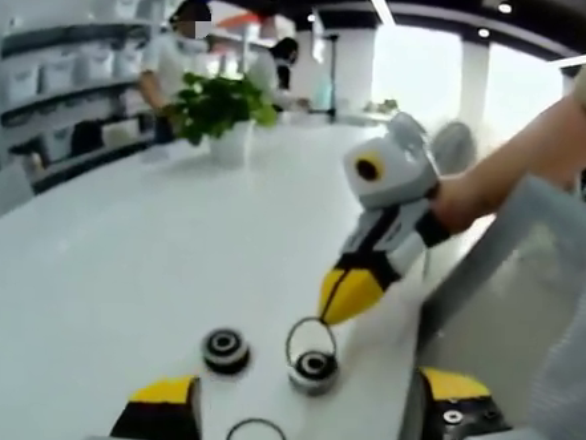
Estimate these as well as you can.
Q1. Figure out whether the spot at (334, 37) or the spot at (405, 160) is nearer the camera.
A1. The spot at (405, 160) is the nearer one.

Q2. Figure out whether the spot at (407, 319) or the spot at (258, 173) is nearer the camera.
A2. The spot at (407, 319) is the nearer one.

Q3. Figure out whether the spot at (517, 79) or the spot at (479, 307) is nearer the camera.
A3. The spot at (479, 307) is the nearer one.

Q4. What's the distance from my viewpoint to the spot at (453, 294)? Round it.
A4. The camera is 26 centimetres from the spot at (453, 294).

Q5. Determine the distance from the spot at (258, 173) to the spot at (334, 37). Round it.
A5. Just about 168 centimetres.

